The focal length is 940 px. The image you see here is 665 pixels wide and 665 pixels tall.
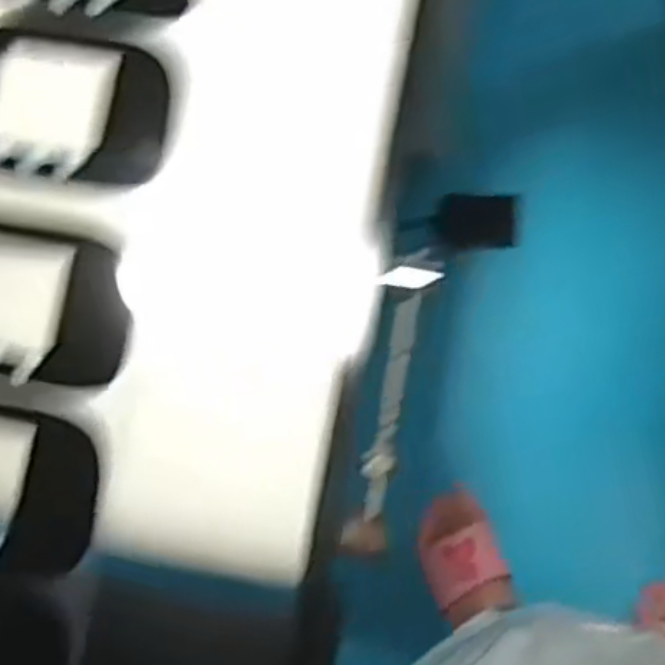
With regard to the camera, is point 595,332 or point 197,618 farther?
point 595,332

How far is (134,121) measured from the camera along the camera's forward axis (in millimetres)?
545

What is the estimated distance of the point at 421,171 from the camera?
1.220 m

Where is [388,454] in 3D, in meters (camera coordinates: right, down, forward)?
(0.031, 0.069, 0.537)

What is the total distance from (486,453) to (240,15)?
32.83 inches

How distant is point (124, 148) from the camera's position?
1.787ft

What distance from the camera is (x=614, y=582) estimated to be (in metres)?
1.262

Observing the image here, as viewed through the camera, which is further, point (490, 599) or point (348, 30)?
point (490, 599)

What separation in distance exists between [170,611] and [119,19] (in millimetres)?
340

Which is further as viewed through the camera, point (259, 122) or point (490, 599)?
point (490, 599)

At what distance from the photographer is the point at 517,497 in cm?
126.7

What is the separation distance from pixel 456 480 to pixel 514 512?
92 mm

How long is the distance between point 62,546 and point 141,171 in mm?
218

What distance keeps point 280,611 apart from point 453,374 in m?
0.790

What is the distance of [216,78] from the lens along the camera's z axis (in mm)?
548

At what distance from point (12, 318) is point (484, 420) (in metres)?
0.844

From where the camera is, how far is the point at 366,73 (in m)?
0.537

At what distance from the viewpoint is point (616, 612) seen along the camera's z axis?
1.254 metres

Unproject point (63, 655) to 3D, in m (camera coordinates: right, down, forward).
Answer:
(-0.148, 0.178, 0.511)

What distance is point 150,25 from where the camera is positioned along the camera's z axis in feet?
1.804

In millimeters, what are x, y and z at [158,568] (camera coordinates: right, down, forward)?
(-95, 129, 510)
